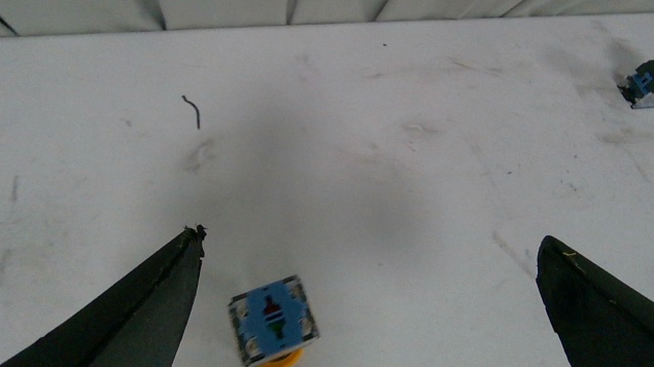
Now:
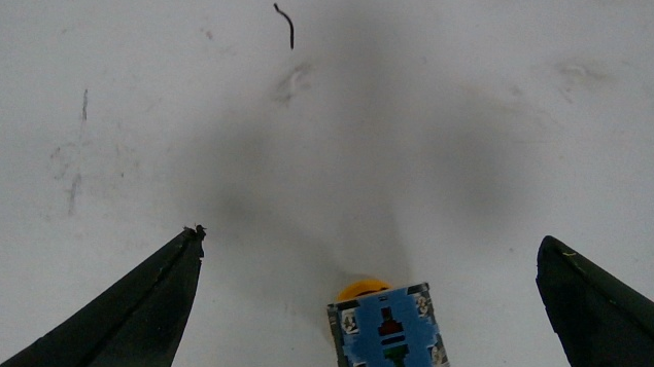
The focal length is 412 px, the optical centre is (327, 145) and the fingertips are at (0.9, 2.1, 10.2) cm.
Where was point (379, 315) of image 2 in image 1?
[263, 301]
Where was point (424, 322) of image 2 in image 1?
[296, 302]
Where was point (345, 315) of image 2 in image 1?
[239, 305]
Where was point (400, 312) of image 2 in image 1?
[278, 296]
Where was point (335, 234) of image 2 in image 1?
[241, 270]
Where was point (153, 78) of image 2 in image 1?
[79, 161]
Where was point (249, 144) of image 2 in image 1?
[166, 207]
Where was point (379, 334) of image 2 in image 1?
[264, 314]
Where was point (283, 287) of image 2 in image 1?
[199, 318]
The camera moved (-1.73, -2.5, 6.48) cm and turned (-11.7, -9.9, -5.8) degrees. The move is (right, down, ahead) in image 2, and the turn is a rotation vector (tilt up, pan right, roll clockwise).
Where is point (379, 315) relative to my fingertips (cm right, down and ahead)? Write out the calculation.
Same point in image 1: (263, 301)
Lens distortion: small
Without the rotation = (263, 301) rotated by (11.7, 9.9, 5.8) degrees = (326, 206)
Disparity in y = 206 - 315 = -109 px
Pixels from centre = 206 - 145 = 61 px
Depth = (focal length × move down - pixels from centre × move ahead) / disparity = (412 × (-2.5) - 61 × 6.48) / (-109) = (-1030 - 395.28) / (-109) = -1425.28 / (-109) = 13.1 cm
Right of the camera = (x - centre x) × depth / focal length = (379 - 327) × 13.1 / 412 = 1.7 cm
Down from the camera = (y - centre y) × depth / focal length = (315 - 145) × 13.1 / 412 = 5.4 cm
From the fingertips = (right, down, depth) - fingertips = (1.7, 5.4, 13.1) - (0.9, 2.1, 10.2) = (0.8, 3.3, 2.9) cm
Between the fingers? no
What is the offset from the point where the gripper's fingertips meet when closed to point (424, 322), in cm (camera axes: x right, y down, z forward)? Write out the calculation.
Same point in image 1: (296, 302)
Lens distortion: small
Without the rotation = (296, 302) rotated by (11.7, 9.9, 5.8) degrees = (356, 211)
Disparity in y = 211 - 322 = -111 px
Pixels from centre = 211 - 145 = 66 px
Depth = (focal length × move down - pixels from centre × move ahead) / disparity = (412 × (-2.5) - 66 × 6.48) / (-111) = (-1030 - 427.68) / (-111) = -1457.68 / (-111) = 13.1 cm
Right of the camera = (x - centre x) × depth / focal length = (424 - 327) × 13.1 / 412 = 3.1 cm
Down from the camera = (y - centre y) × depth / focal length = (322 - 145) × 13.1 / 412 = 5.6 cm
From the fingertips = (right, down, depth) - fingertips = (3.1, 5.6, 13.1) - (0.9, 2.1, 10.2) = (2.2, 3.5, 2.9) cm
Between the fingers? no
